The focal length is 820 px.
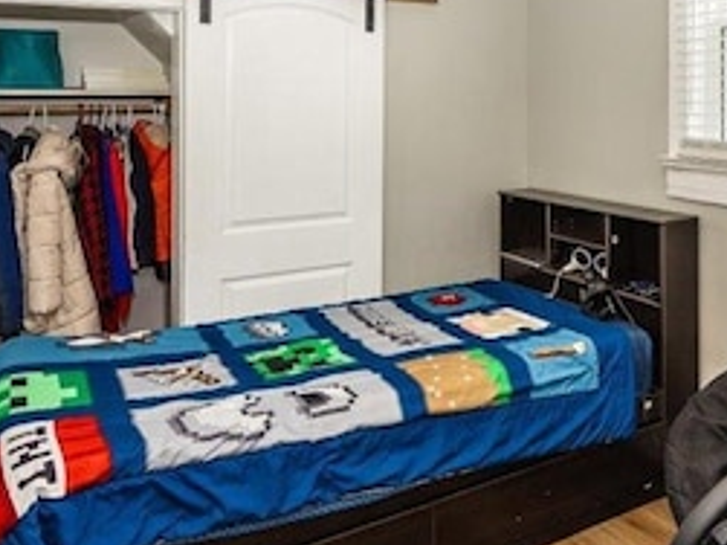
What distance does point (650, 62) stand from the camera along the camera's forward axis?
3078 mm

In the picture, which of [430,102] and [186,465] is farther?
[430,102]

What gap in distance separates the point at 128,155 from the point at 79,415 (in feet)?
4.82

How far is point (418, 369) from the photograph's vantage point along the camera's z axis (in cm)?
251

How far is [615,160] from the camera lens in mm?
3329

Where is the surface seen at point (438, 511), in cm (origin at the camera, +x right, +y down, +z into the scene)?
(23, 67, 246)

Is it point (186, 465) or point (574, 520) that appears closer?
point (186, 465)

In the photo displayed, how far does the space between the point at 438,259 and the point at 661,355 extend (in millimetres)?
1186

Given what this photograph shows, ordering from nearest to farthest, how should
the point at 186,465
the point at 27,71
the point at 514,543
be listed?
the point at 186,465, the point at 514,543, the point at 27,71

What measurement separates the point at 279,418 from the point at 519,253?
74.8 inches

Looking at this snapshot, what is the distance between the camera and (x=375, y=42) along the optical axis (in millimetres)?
3418

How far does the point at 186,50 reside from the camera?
308cm

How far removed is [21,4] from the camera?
114 inches

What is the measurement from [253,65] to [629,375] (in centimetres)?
183

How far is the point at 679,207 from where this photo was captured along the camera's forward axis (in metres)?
3.02

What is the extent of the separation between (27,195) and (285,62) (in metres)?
1.06

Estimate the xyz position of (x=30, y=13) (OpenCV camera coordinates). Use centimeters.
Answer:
(-128, -103, 331)

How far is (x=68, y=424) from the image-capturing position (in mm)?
2198

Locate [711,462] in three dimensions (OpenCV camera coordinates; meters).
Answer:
(1.00, 0.54, 2.31)

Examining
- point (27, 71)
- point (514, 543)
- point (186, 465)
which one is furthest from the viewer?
point (27, 71)

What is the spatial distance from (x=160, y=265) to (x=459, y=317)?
4.16 ft

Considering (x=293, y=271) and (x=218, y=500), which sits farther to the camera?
(x=293, y=271)

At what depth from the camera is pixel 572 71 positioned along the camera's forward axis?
353cm
